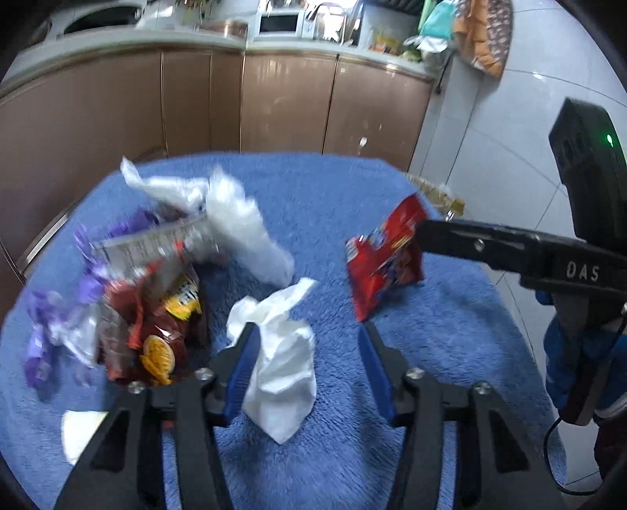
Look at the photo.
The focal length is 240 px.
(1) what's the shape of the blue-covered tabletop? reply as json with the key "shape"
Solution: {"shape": "round"}
(2) Determine whether point [175, 297] is located at a distance greater than 4 inches from the camera. Return a boolean.
Solution: true
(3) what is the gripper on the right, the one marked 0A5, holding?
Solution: a shiny red wrapper
(4) Let me know the depth of the blue cloth @ [314, 188]. A rough figure will do.
Solution: 13 inches
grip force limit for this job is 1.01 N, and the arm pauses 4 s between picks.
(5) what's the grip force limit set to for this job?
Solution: the grip force limit is 1.01 N.
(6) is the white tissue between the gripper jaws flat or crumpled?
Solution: it's crumpled.
